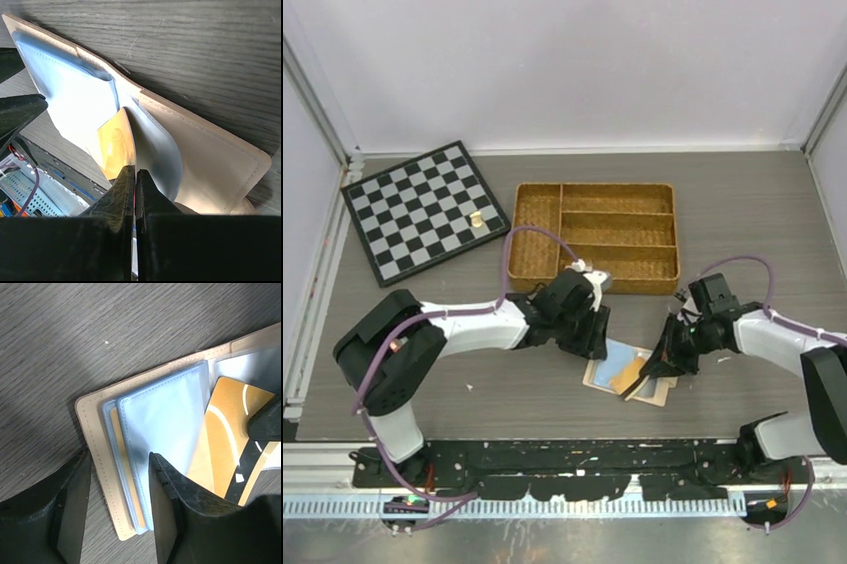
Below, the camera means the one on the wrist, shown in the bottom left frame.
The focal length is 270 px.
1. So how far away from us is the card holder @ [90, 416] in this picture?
I'd say 0.143 m.
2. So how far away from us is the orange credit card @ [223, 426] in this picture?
I'd say 0.183 m.
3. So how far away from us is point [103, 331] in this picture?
I'd say 0.134 m.
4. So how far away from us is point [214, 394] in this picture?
I'd say 0.174 m.
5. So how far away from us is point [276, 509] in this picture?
I'd say 0.034 m.
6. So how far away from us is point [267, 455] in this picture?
I'd say 0.205 m.
